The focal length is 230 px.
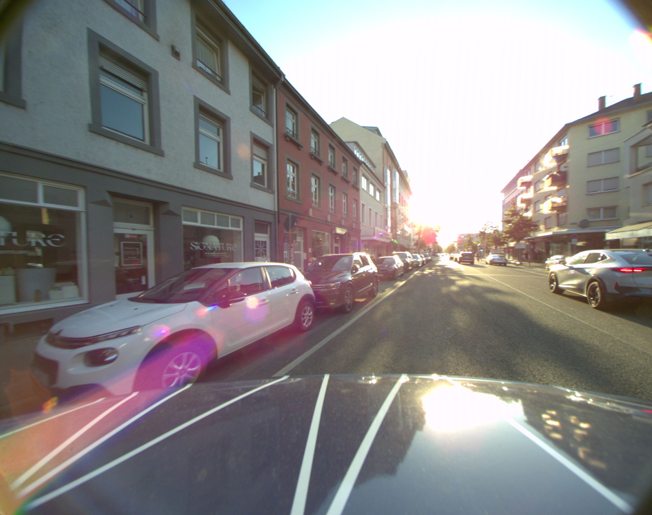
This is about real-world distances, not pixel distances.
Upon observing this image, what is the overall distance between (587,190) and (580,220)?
131 inches

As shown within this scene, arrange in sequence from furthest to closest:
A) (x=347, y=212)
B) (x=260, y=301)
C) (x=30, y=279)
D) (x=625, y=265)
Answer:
(x=347, y=212)
(x=625, y=265)
(x=30, y=279)
(x=260, y=301)

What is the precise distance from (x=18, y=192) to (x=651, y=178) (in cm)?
3123

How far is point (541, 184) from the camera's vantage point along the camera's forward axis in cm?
3390

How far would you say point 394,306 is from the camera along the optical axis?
7441mm

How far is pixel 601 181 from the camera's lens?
2511cm

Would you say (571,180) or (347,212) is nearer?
(347,212)

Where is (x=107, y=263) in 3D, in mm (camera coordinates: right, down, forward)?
(-5134, 70, 5357)

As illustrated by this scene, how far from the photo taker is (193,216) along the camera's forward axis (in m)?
7.16

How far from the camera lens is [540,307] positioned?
6783 mm

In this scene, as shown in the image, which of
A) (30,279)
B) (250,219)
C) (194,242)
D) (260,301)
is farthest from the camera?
(194,242)

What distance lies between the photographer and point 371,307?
7.41 meters

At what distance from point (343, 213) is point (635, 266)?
14315mm

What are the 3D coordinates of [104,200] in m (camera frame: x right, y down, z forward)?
(-5.12, -1.38, 5.27)

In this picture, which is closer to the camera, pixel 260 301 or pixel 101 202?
pixel 260 301

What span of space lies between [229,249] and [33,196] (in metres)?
5.50

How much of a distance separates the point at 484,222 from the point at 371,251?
128ft

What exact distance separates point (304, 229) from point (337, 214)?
15.2 ft

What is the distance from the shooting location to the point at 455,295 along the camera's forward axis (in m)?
9.01

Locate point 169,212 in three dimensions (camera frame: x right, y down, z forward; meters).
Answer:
(-4.42, -1.32, 6.42)

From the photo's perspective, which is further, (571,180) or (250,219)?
(571,180)

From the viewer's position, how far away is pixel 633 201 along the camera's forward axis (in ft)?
57.8

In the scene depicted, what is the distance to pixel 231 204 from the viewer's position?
324 inches
